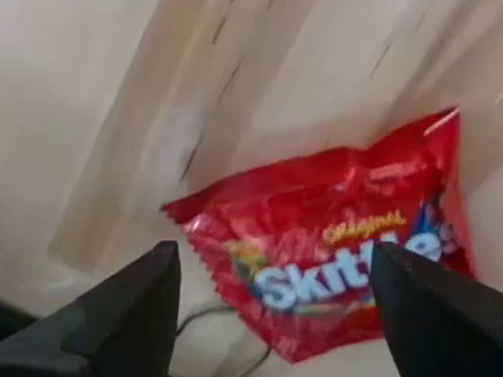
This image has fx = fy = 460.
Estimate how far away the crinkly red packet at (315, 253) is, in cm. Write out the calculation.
Actual size ≈ 7.0 cm
Endpoints: (214, 284), (461, 209)
Size in the image = √((461 - 214)² + (284 - 209)²) = 258 px
Distance = focal length × actual size / size in the image = 460 × 7.0 / 258 = 12.5 cm
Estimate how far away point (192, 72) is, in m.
0.11
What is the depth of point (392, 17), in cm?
10.0
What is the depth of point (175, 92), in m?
0.12
